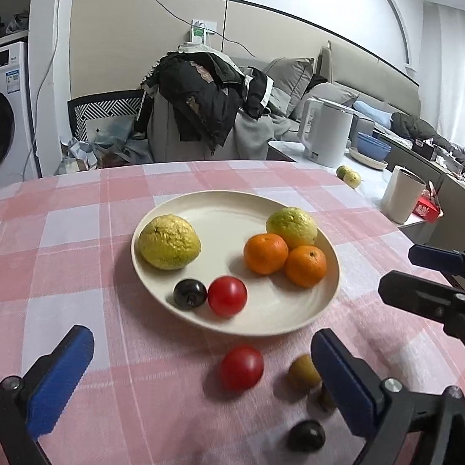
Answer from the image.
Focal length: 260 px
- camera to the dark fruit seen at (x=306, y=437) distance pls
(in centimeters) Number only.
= 14.0
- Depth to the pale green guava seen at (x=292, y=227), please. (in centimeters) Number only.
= 28.4
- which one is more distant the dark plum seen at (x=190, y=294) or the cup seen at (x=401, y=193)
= cup
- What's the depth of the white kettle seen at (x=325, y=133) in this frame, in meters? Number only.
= 0.850
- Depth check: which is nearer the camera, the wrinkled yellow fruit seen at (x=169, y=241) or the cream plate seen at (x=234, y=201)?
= wrinkled yellow fruit
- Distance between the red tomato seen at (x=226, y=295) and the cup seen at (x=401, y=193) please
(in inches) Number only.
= 29.2
